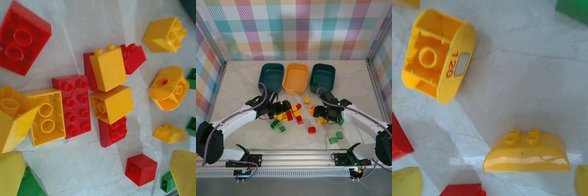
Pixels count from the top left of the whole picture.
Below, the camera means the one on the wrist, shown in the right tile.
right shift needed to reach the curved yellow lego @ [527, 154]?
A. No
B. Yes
B
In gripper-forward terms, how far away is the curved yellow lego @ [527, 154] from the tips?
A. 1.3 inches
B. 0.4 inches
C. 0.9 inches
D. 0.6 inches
A
